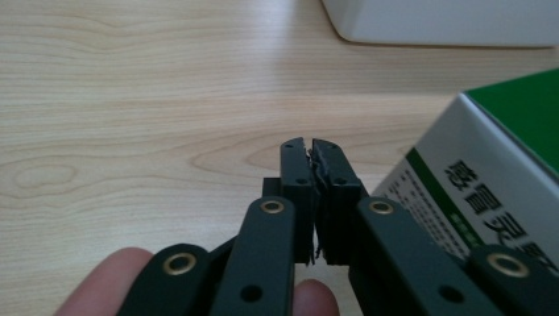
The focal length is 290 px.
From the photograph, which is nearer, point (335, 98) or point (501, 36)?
point (335, 98)

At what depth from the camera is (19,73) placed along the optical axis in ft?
0.533

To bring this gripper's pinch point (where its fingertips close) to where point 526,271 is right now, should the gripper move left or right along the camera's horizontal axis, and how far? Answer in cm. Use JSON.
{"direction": "right", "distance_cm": 3.7}

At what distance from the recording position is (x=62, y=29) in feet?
0.617

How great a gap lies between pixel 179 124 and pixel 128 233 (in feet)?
0.206

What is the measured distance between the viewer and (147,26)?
0.201m

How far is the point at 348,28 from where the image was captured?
8.12 inches

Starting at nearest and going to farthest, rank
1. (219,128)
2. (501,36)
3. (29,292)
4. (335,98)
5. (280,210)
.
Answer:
1. (280,210)
2. (29,292)
3. (219,128)
4. (335,98)
5. (501,36)

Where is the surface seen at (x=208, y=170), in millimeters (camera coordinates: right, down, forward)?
(-35, 6, 143)

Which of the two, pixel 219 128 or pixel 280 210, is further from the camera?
pixel 219 128

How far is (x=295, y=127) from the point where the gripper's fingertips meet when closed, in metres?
0.059

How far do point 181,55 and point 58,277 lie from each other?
14.0cm

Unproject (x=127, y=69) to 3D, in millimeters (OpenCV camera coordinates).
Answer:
(-94, -55, 175)

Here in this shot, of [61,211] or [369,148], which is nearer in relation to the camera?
[61,211]

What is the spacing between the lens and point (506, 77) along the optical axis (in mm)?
224

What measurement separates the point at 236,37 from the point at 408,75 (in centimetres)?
12.8

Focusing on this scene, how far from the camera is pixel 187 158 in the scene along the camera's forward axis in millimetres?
145

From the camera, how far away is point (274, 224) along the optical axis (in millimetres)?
67

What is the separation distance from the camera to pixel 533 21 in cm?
21.8

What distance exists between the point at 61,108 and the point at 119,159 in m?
0.049

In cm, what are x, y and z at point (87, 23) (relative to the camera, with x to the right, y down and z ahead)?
(-13.2, -9.3, 19.5)

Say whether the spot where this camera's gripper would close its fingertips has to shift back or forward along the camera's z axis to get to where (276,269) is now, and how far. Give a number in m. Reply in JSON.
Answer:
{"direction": "back", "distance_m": 0.058}

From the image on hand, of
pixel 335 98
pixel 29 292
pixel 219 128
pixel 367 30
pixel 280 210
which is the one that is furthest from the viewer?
pixel 367 30

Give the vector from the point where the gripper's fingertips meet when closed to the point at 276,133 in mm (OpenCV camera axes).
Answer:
(-12, -16, 50)

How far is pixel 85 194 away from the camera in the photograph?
0.419 ft

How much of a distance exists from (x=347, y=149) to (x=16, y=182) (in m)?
0.160

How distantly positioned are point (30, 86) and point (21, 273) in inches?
4.17
